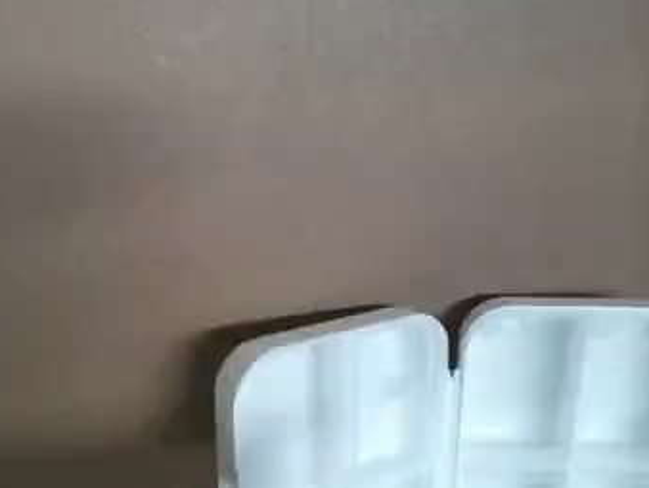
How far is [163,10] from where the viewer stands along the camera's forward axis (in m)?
0.192

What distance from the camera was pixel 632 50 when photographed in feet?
0.778

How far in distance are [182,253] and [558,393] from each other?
12.7cm

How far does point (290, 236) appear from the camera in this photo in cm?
21.6

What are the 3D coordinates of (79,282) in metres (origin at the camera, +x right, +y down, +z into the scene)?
(-0.068, 0.011, 0.199)

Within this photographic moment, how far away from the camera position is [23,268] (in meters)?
0.194

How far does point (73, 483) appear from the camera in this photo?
0.690 ft

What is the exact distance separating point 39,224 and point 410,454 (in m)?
0.130

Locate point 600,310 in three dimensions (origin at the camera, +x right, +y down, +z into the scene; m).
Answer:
(0.086, 0.021, 0.238)

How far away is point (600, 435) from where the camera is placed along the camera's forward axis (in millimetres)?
244

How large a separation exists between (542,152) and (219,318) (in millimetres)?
111

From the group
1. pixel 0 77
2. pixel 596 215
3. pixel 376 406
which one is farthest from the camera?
pixel 596 215

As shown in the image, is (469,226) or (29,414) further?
(469,226)

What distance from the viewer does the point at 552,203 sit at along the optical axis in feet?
0.787

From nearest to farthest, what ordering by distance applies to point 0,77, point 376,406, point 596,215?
1. point 0,77
2. point 376,406
3. point 596,215

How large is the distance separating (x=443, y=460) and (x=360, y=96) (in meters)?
0.115

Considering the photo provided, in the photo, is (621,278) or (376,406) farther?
(621,278)

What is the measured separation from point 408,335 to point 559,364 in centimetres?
5.3

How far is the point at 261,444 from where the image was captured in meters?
0.202

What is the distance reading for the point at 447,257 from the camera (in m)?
0.233

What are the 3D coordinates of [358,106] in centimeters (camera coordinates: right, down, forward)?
(0.9, -3.8, 21.4)

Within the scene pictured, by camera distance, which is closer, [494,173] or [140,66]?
[140,66]

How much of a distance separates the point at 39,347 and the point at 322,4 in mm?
122
